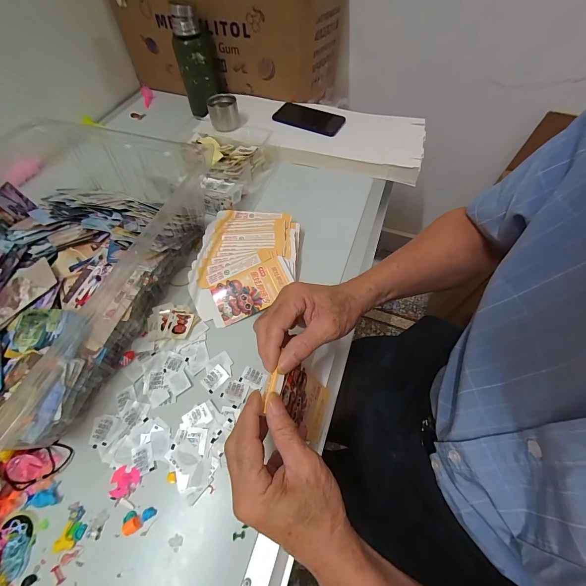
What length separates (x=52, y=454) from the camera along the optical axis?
1.101 feet

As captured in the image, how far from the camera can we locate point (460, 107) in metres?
0.748

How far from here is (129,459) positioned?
13.07 inches

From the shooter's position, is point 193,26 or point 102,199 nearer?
point 102,199

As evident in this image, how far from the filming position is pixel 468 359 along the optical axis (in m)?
0.277

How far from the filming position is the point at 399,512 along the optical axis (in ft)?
1.237

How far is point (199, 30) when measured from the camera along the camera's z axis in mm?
628

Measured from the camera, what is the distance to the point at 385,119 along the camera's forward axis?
2.252 feet

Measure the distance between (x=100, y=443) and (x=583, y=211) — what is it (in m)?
0.511

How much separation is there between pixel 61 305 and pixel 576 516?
0.524 metres

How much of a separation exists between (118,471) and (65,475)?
0.061 m

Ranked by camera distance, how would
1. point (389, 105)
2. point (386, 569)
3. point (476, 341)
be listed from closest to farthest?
1. point (386, 569)
2. point (476, 341)
3. point (389, 105)

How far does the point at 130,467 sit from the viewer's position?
12.88 inches

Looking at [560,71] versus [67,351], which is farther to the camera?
[560,71]

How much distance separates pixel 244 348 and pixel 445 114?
0.813 meters

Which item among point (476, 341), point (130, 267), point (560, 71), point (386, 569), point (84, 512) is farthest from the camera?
point (560, 71)

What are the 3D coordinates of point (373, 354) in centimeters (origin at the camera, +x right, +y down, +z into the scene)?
(14.2, 10.9, 50.9)

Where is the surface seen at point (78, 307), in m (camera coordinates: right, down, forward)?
(-0.278, 0.018, 0.371)

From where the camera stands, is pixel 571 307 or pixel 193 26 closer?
pixel 571 307

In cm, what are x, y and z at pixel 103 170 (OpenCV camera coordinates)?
(-35.5, -22.9, 53.8)

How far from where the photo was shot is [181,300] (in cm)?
44.5

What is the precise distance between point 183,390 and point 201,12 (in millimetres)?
807

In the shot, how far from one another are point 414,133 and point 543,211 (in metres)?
0.543
